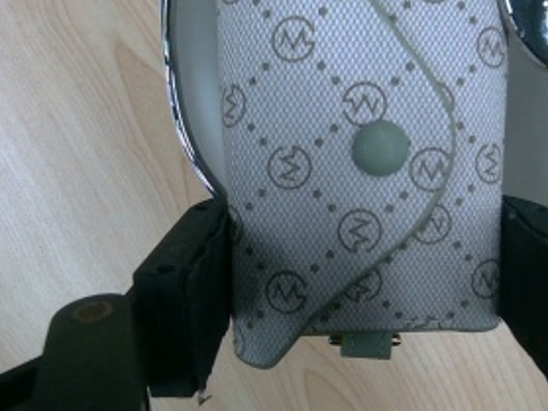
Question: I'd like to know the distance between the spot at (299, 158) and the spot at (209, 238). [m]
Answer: Estimated: 0.022 m.

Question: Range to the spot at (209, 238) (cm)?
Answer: Looks like 8.1 cm.

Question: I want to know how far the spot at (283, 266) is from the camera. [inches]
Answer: Approximately 3.4 in.

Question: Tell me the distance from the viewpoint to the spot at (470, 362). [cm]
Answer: Maybe 22.4 cm.

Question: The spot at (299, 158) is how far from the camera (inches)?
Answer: 3.2 in or so.

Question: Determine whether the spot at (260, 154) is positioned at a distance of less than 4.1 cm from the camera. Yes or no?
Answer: No

